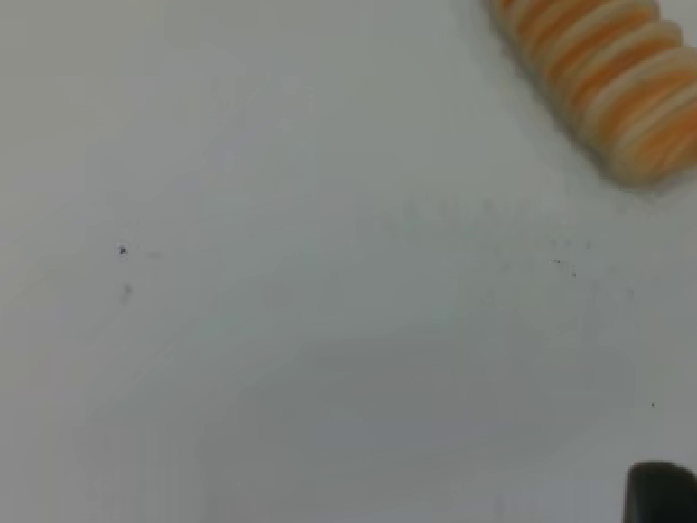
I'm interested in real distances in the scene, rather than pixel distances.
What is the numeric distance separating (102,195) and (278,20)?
12.0 cm

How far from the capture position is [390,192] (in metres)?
0.469

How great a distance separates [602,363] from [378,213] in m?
0.114

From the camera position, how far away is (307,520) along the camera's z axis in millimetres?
392

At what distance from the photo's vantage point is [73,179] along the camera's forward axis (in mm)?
489

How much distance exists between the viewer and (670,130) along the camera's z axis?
437 mm

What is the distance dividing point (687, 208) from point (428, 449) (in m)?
0.150

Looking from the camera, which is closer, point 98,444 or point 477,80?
point 98,444

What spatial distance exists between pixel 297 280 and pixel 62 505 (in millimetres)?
122

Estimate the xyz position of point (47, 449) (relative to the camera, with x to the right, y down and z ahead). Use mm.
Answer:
(-110, 70, 420)

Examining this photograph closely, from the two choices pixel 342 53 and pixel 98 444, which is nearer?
pixel 98 444

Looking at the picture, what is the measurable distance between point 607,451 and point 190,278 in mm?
180

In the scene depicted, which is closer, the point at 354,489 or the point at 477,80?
the point at 354,489

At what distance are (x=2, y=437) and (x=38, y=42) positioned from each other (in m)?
0.199

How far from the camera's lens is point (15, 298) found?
458 millimetres

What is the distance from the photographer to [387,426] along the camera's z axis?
0.409 m

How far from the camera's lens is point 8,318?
454 millimetres

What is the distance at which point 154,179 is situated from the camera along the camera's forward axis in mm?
485

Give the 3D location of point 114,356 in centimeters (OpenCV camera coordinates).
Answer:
(-9.0, 3.7, 44.0)

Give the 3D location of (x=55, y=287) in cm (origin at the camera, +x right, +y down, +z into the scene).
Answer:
(-11.7, 1.1, 46.0)

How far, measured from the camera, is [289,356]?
43.1 cm
